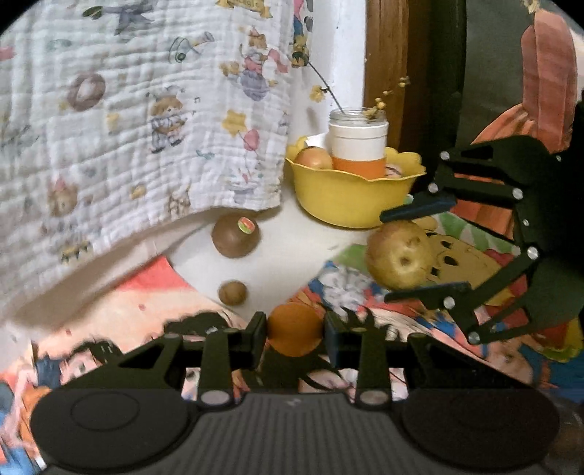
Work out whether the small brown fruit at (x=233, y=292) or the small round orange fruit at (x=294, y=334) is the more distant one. small brown fruit
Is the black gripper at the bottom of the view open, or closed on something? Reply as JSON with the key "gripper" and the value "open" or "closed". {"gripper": "closed"}
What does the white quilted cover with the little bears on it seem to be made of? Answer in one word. Fabric
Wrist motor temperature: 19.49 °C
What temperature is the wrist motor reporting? The wrist motor is reporting 19.49 °C.
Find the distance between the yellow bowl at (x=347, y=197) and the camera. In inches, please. 13.4
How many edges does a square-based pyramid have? Eight edges
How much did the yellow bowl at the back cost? I can't tell the bowl's price from a photo.
